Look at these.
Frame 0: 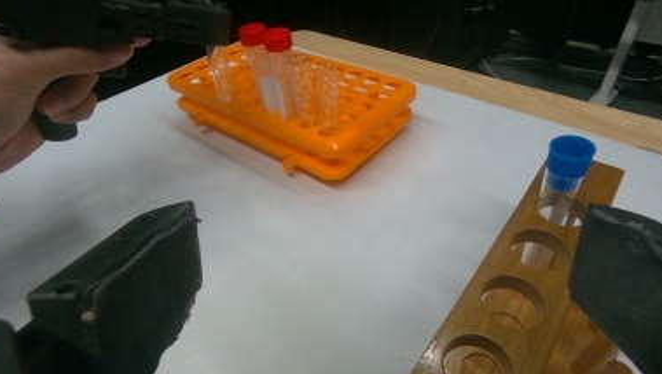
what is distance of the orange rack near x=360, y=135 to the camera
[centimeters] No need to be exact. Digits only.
31
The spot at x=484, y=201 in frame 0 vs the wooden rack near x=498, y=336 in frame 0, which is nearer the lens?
wooden rack near x=498, y=336 in frame 0
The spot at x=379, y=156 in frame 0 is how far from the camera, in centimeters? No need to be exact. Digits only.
35
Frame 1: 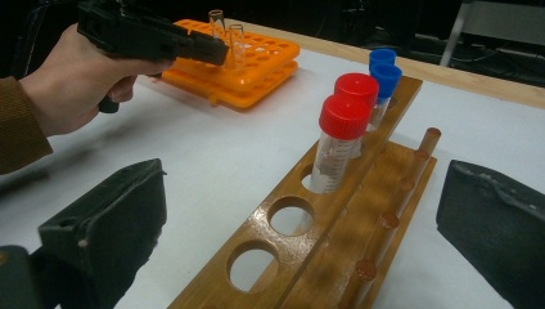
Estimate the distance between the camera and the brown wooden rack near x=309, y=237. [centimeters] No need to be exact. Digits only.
13
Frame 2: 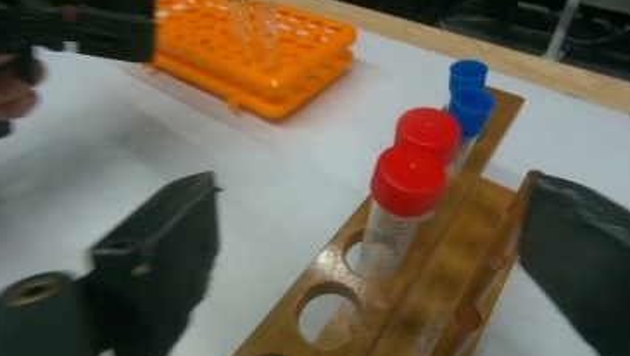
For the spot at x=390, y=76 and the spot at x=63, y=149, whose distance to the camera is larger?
spot at x=390, y=76
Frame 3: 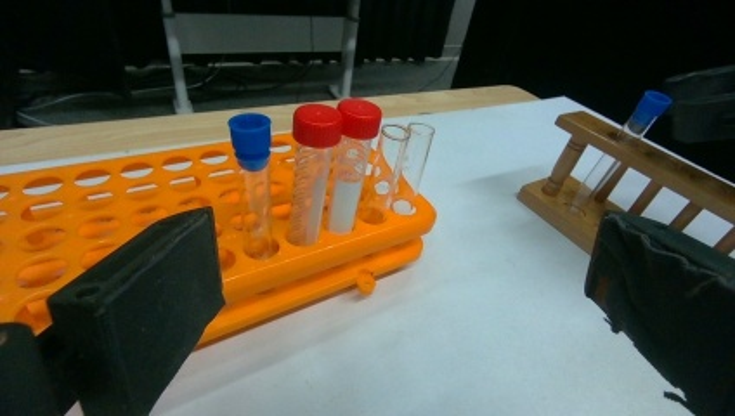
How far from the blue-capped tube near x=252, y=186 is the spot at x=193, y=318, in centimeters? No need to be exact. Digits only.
9
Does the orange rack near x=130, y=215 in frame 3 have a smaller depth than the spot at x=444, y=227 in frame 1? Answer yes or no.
No
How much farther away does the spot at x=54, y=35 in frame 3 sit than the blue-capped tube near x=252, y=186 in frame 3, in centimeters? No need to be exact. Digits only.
120
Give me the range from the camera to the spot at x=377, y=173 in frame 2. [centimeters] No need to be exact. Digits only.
11
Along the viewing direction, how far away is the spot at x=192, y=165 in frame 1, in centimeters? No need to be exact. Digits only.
29
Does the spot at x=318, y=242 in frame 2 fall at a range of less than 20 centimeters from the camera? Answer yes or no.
No
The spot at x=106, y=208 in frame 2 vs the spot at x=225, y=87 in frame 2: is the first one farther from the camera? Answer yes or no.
No
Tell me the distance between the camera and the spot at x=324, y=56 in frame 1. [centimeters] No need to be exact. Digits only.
46
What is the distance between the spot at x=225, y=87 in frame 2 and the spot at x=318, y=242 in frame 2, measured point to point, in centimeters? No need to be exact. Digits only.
18
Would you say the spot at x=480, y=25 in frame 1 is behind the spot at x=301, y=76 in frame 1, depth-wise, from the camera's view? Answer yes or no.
Yes
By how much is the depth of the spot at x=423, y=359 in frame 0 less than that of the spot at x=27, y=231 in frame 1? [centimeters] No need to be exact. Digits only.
12
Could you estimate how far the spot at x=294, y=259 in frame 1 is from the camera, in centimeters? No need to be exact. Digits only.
12
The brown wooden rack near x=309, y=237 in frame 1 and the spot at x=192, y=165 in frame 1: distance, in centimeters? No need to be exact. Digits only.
19
